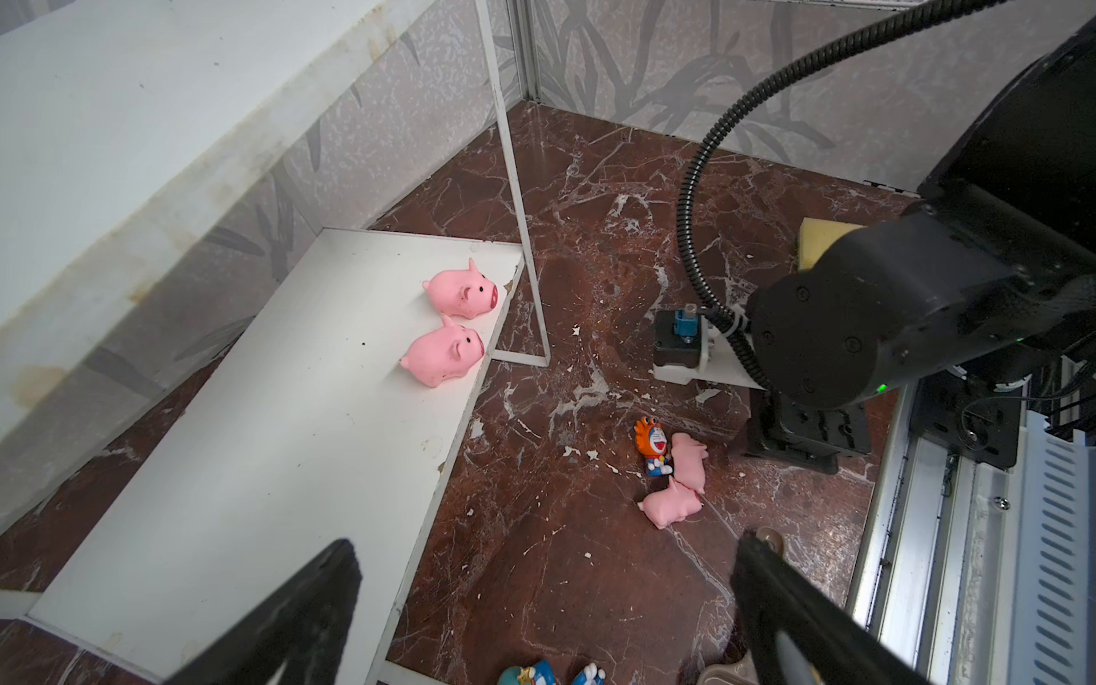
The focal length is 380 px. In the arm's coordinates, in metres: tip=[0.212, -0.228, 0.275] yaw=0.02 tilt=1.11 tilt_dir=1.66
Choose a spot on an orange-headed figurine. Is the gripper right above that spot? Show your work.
Orange-headed figurine: at (652, 443)
Where the gripper would land: (585, 623)
Gap right in the image ≈ 0.072 m
Gap up in the image ≈ 0.125 m
Image right, in the arm's axes = (cos(yaw), sin(yaw)) = (cos(0.02), sin(0.02)) = (1.000, 0.020)
Image up, in the arm's axes = (-sin(yaw), cos(yaw)) = (-0.020, 1.000)
Move = gap right × image right + gap up × image up = 0.072 × (1.000, 0.020) + 0.125 × (-0.020, 1.000) = (0.069, 0.126) m
New position = tip + move = (0.212, -0.228) + (0.069, 0.126) = (0.281, -0.102) m
Distance to move = √(0.069² + 0.126²) = 0.144 m
Lined up (within 0.02 m)? 0.144 ≥ 0.02, so no
